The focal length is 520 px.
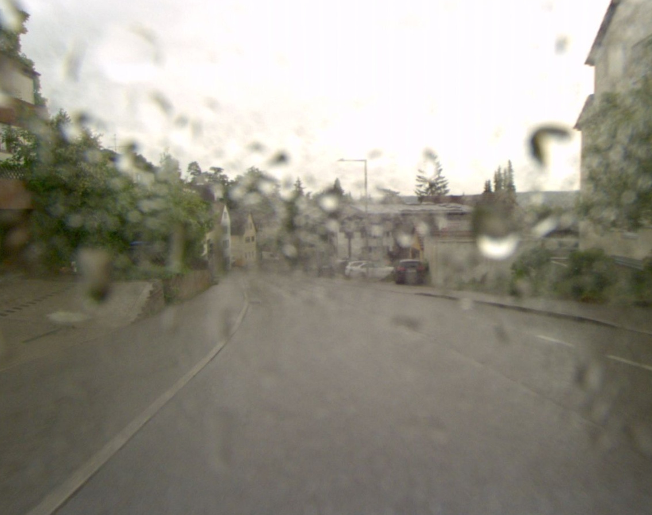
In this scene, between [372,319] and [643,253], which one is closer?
[372,319]

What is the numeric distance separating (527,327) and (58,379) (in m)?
8.51

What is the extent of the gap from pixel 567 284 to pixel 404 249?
3076 centimetres

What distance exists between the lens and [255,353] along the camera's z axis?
32.2 feet

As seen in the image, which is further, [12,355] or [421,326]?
[421,326]

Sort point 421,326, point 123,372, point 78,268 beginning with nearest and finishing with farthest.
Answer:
1. point 123,372
2. point 421,326
3. point 78,268

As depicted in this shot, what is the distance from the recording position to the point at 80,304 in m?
14.9

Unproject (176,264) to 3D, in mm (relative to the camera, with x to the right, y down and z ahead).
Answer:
(-5517, 276, 20152)

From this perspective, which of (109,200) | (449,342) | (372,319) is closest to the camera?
(449,342)

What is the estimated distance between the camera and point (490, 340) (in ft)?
30.7

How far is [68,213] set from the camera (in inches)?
778

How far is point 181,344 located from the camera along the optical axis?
1083 cm

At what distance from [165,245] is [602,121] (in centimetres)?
1641

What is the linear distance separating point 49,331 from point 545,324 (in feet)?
36.5

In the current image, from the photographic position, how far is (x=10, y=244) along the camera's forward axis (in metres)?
19.0

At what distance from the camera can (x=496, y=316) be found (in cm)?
1262

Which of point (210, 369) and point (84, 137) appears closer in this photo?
point (210, 369)

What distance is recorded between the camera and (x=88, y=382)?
25.2 ft

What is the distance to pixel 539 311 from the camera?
12.3 meters

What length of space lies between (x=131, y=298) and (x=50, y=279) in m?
4.17

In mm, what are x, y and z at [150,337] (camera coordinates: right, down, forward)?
(-3857, 1798, 12022)

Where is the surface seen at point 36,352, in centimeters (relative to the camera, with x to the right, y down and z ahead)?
(-529, 177, 1006)

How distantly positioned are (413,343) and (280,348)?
257 cm
